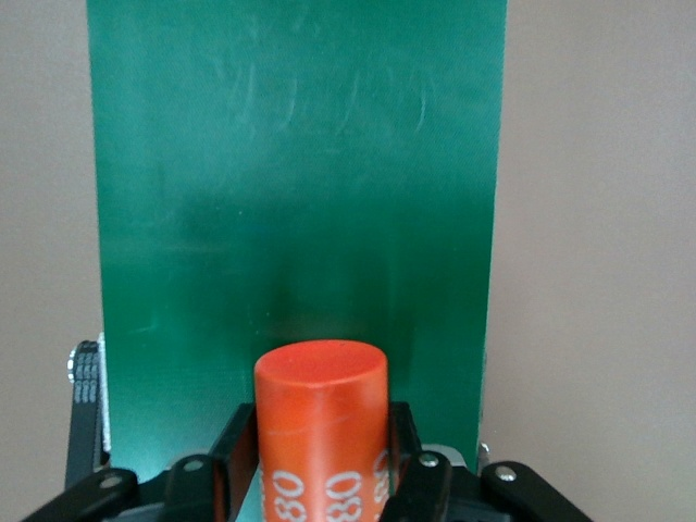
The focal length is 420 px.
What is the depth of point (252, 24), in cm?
14.4
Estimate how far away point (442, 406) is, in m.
0.173
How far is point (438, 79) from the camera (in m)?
0.154
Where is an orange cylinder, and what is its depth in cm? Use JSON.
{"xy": [322, 396], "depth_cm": 12.4}
